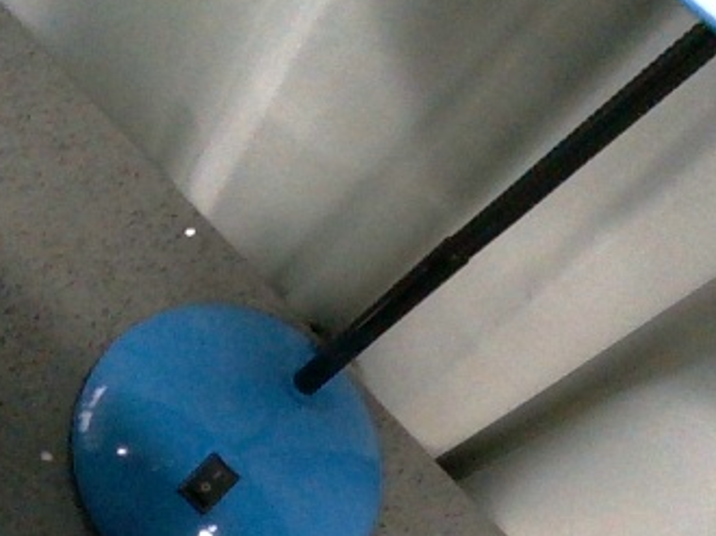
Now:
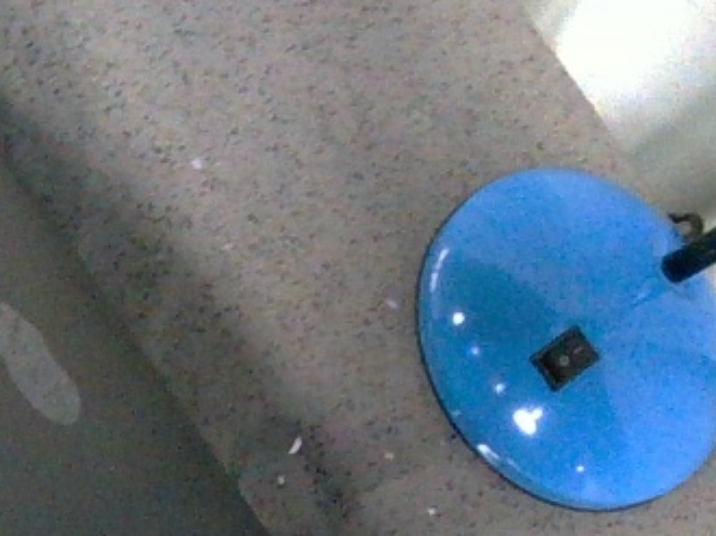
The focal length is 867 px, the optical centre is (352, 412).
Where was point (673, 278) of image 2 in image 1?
[307, 389]
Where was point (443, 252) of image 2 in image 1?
[93, 399]
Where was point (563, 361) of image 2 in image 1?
[204, 487]
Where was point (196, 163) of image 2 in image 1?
out of view
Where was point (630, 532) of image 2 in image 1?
out of view
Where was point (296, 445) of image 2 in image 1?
out of view
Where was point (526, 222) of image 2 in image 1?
[166, 360]
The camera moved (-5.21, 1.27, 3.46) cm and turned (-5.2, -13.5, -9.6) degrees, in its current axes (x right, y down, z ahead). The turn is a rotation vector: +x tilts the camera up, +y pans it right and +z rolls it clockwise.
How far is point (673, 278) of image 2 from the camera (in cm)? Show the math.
In image 1: (307, 389)
Lens distortion: small
Corrected for the turn = (307, 389) rotated by (5.2, 13.5, 9.6) degrees = (524, 319)
Shift in x = 524 - 673 = -149 px
Pixels from centre = 524 - 352 = 172 px
Depth = (focal length * move right - pixels from centre * move ahead) / shift = (867 * (-5.21) - 172 * 3.46) / (-149) = (-4517.07 - 595.12) / (-149) = -5112.19 / (-149) = 34.3 cm
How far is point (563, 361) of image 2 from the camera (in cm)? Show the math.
In image 1: (204, 487)
Lens distortion: small
Corrected for the turn = (204, 487) rotated by (5.2, 13.5, 9.6) degrees = (405, 399)
Shift in x = 405 - 563 = -158 px
Pixels from centre = 405 - 352 = 53 px
Depth = (focal length * move right - pixels from centre * move ahead) / shift = (867 * (-5.21) - 53 * 3.46) / (-158) = (-4517.07 - 183.38) / (-158) = -4700.45 / (-158) = 29.7 cm
